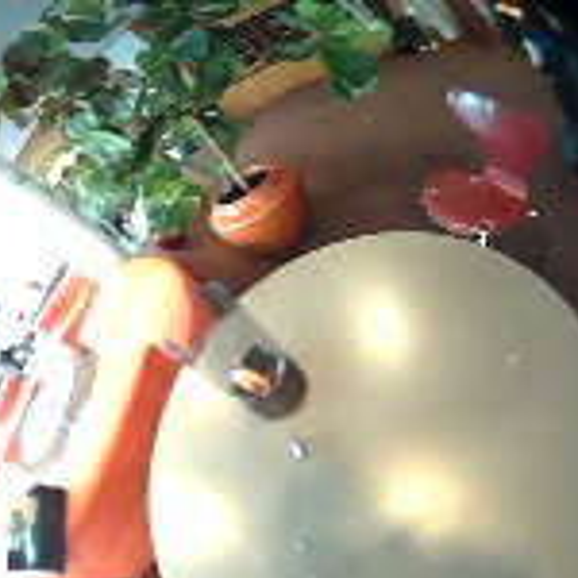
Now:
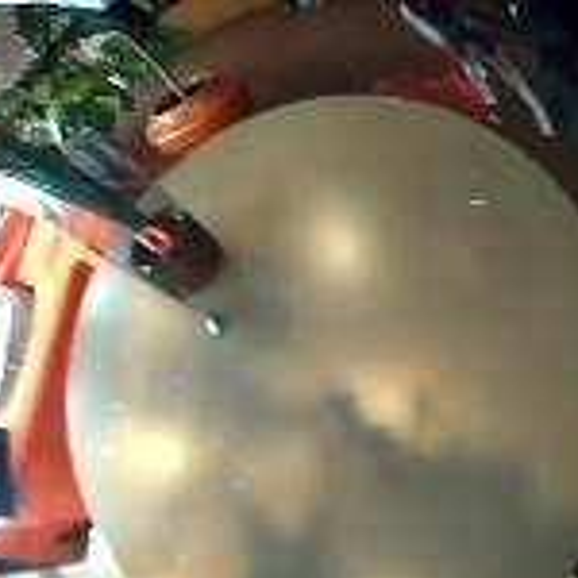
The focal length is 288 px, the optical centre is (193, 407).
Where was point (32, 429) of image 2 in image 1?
[90, 493]
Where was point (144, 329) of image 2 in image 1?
[229, 438]
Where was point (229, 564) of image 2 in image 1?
out of view
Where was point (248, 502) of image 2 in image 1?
out of view
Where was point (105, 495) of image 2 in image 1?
[183, 574]
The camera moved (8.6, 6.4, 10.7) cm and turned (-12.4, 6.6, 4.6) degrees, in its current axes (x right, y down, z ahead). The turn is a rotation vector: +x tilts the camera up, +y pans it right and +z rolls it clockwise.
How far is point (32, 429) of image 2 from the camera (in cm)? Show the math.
Match in image 1: (90, 493)
Lens distortion: too large to triangulate
Depth by eye ~ 95.0 cm
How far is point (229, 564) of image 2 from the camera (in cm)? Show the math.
Match in image 1: out of view, so can't triangulate
Depth by eye ~ 31.6 cm
